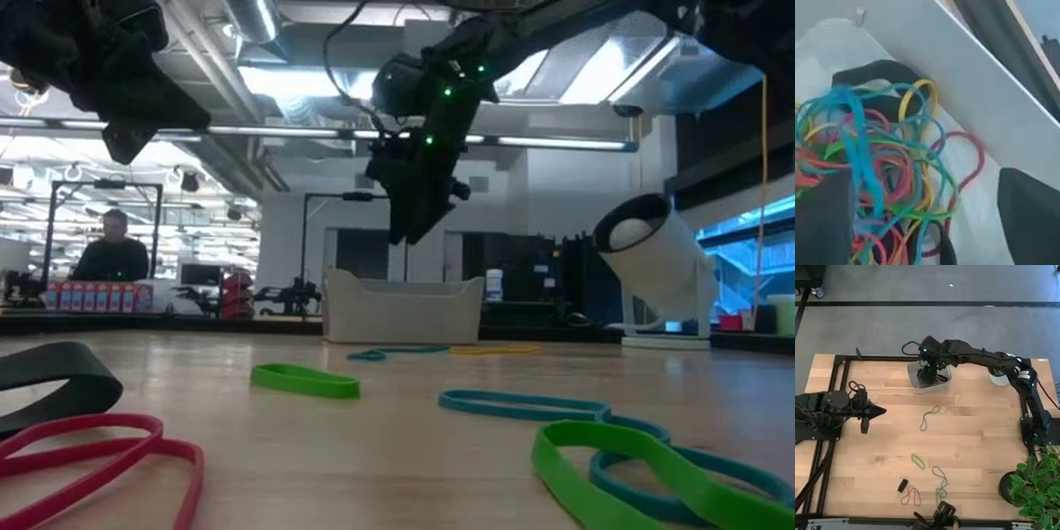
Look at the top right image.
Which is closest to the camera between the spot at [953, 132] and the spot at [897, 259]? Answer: the spot at [897, 259]
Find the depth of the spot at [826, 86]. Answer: ~22.5 centimeters
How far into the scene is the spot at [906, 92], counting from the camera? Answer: ~21.2 centimeters
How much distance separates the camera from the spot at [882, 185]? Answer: ~19.6 centimeters
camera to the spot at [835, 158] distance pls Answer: ~19.7 centimeters
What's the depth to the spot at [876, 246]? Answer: ~19.7 centimeters
